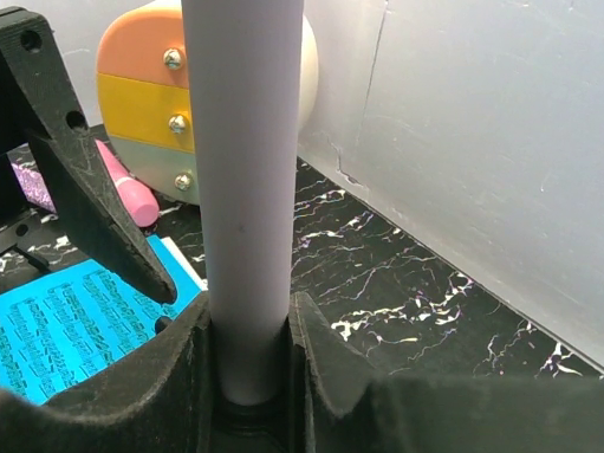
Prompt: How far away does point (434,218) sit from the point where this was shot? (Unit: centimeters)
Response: Point (434,218) sits about 64.3 cm away.

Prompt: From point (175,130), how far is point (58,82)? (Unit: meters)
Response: roughly 0.389 m

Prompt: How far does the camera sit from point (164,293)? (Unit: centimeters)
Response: Roughly 19.8 cm from the viewpoint.

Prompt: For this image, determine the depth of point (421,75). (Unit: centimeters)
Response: That's 59.6 cm.

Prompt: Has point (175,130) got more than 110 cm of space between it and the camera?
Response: nope

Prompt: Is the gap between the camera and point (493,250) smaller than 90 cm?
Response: yep

